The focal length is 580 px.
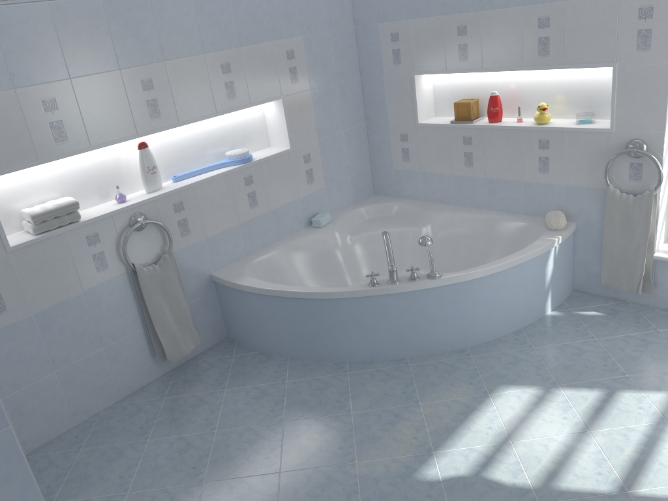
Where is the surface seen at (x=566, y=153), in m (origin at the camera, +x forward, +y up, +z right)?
(3.30, 0.55, 1.32)

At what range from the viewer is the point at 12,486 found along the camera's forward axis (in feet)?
4.56

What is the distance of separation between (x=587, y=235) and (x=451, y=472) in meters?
1.75

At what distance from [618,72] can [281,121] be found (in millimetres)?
1937

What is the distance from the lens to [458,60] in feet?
11.6

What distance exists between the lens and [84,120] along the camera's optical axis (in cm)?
277

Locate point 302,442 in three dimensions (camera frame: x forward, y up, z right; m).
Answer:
(2.65, -0.88, -0.14)

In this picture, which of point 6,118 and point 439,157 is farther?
point 439,157

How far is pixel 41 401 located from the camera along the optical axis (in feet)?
9.36

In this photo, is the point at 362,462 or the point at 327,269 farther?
the point at 327,269

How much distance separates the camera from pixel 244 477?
8.19 feet

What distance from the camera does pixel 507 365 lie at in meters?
2.96

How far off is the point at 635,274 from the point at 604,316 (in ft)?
0.94

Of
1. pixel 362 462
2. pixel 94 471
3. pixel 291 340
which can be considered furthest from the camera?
pixel 291 340

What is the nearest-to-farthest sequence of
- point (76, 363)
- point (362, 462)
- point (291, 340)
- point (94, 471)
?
point (362, 462) < point (94, 471) < point (76, 363) < point (291, 340)

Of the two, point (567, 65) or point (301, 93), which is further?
point (301, 93)

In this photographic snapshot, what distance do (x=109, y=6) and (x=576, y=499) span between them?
9.65ft

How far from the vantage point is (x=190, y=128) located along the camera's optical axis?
11.2 feet

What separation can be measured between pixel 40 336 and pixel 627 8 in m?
3.26

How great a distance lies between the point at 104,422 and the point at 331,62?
2605 mm

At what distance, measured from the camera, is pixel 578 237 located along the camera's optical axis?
11.3ft

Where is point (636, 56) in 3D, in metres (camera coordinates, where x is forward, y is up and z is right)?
(2.87, 0.96, 1.50)

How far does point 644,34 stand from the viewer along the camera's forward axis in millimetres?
2810
